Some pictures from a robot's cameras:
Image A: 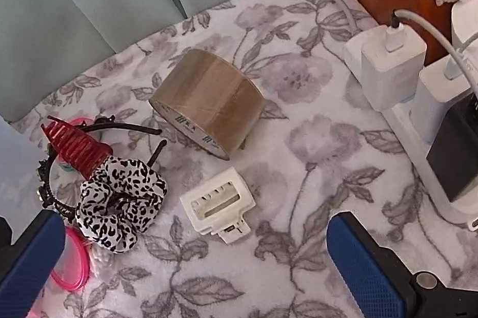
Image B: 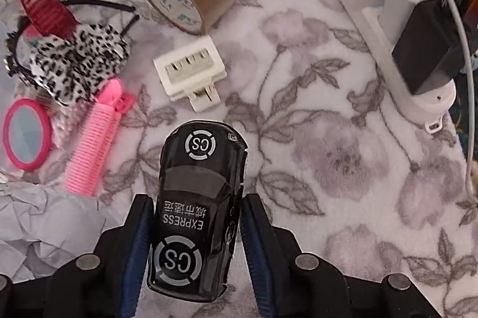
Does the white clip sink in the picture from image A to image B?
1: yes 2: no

2

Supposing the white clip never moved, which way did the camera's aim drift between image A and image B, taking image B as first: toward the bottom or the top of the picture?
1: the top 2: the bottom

1

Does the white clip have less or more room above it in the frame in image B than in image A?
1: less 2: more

1

